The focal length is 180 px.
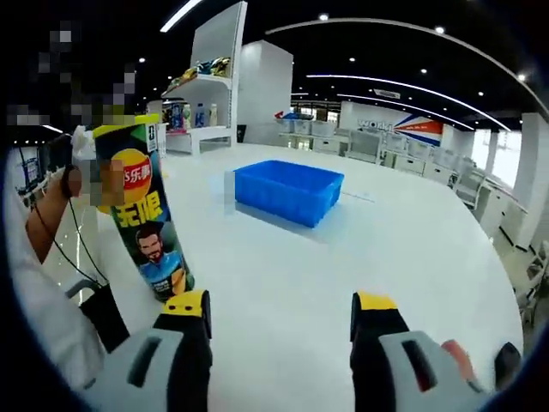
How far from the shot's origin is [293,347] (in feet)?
0.470

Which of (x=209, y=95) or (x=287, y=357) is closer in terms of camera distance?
(x=287, y=357)

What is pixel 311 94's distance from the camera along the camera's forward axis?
16.610 ft

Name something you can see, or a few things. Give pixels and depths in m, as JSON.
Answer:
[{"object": "white table", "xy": [412, 240], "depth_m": 0.305}, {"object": "blue box", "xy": [288, 190], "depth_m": 0.329}, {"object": "tall chip container", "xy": [148, 214], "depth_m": 0.129}]

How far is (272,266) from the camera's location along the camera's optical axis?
251 mm

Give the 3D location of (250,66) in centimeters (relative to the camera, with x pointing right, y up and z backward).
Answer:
(-56.5, 234.0, -230.2)

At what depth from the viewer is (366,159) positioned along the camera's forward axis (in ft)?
7.016

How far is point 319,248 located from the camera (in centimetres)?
29.1

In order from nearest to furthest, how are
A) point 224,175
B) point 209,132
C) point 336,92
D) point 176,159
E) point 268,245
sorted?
point 268,245, point 224,175, point 176,159, point 209,132, point 336,92

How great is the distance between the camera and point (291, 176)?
50.9 centimetres

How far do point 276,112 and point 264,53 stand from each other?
1178 millimetres

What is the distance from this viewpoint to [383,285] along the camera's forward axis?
214 millimetres

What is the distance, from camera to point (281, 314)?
0.592 feet

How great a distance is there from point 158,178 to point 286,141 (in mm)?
2822

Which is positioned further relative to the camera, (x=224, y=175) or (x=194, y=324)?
(x=224, y=175)

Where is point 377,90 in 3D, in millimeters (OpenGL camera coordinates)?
(3087, 3828, -4438)

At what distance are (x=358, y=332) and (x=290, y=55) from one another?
4.251 m

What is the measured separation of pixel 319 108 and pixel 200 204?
594.2cm
